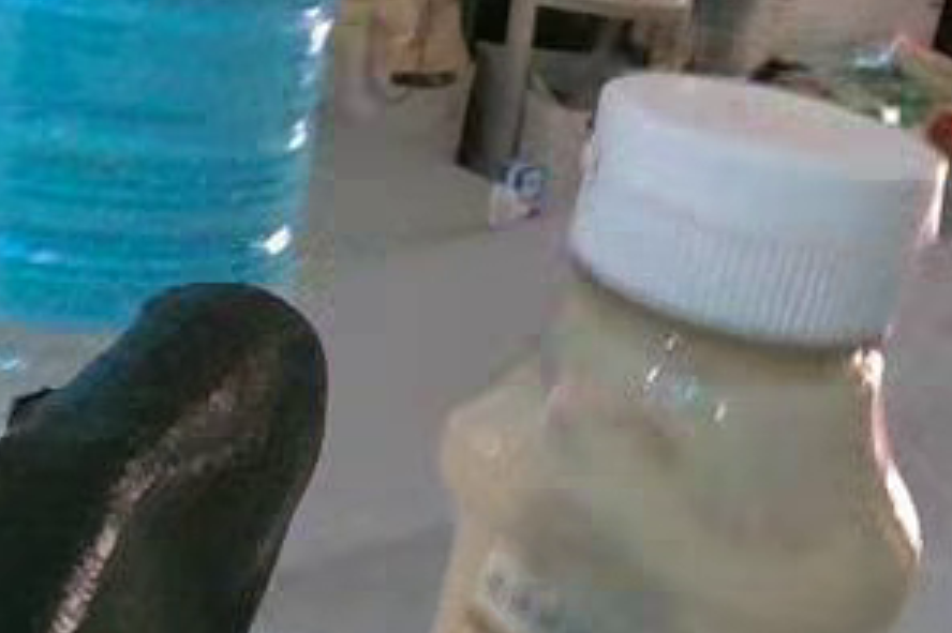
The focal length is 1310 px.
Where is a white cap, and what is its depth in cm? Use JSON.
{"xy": [754, 216], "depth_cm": 13.3}
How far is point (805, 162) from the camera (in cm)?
13.3
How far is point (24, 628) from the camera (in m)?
0.061
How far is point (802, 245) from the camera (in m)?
0.133
